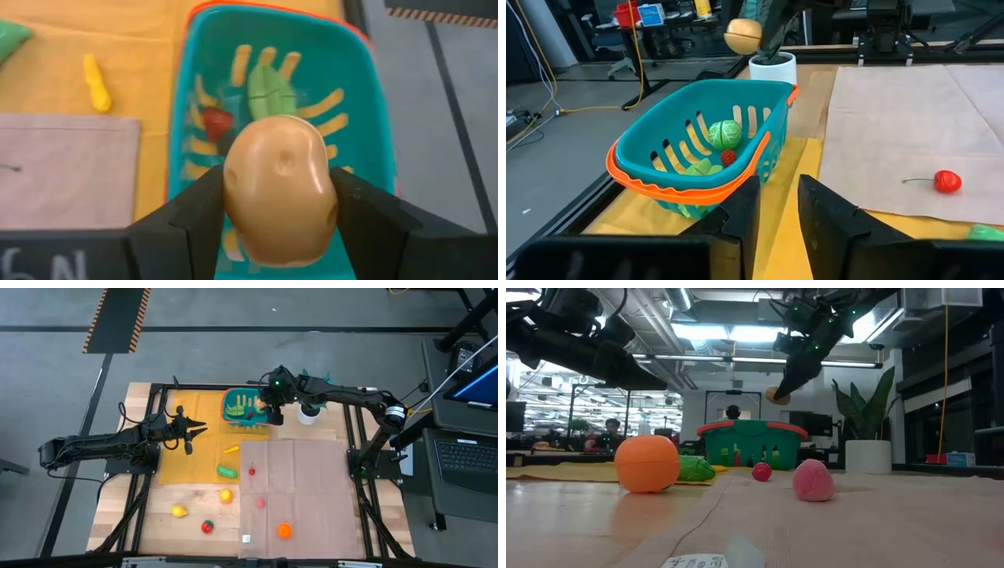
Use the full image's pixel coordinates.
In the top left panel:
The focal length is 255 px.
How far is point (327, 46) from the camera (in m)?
0.239
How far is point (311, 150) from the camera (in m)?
0.092
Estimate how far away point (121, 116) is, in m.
0.255
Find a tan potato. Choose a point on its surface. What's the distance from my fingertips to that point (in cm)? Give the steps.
Where the fingertips would meet: pixel (272, 181), depth ≈ 10.9 cm
Tan potato: pixel (281, 187), depth ≈ 8.7 cm
Forward = object depth - fingertip depth = 8.7 - 10.9 = -2.2 cm
Right of the fingertips ≈ 0.1 cm
Down from the fingertips ≈ -0.2 cm
Straight-line distance = √(forward² + right² + down²) = √((-2.2)² + 0.1² + (-0.2)²) = 2.2 cm
